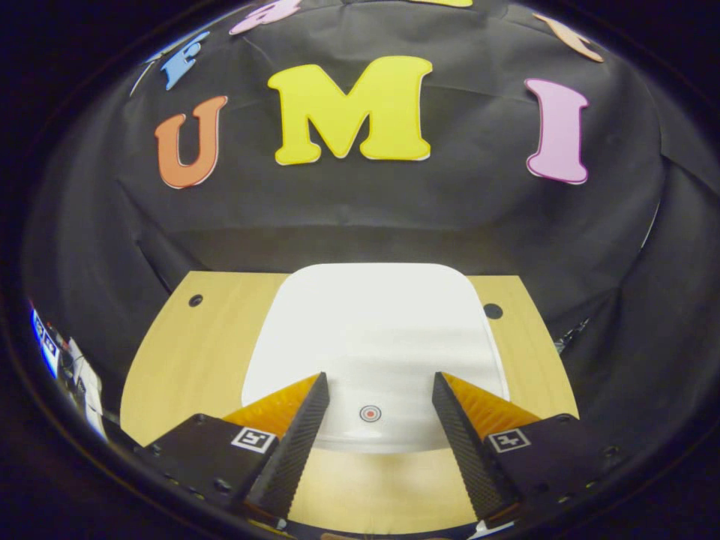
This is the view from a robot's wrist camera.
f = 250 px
At what distance from the camera does the point at x=431, y=184 appear in cm?
48.8
Which one is deeper in the image, the point at x=367, y=364 or the point at x=493, y=421?
point at x=367, y=364
What's the depth of the point at x=398, y=151 in this frame in cm?
45.1
the depth at the point at x=545, y=385 in cm?
34.3
So is the point at x=359, y=126 further from the camera than 20 centimeters, would you say?
yep
